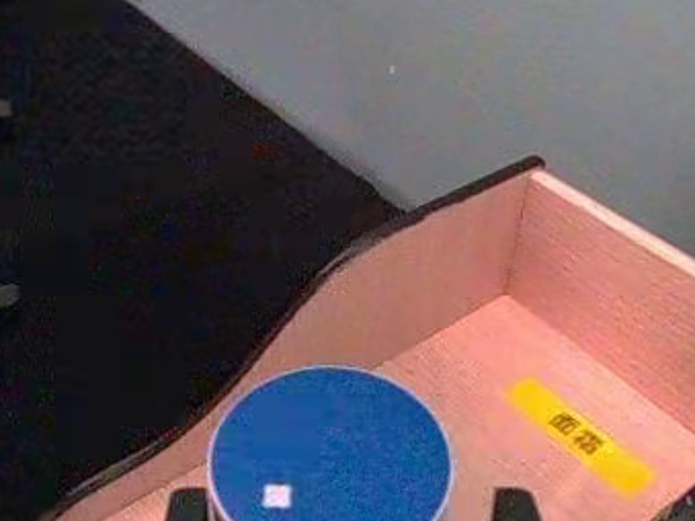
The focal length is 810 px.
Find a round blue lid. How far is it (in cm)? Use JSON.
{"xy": [331, 485], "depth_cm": 15.0}
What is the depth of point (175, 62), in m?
0.633
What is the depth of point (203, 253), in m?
0.453
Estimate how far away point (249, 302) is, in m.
0.422
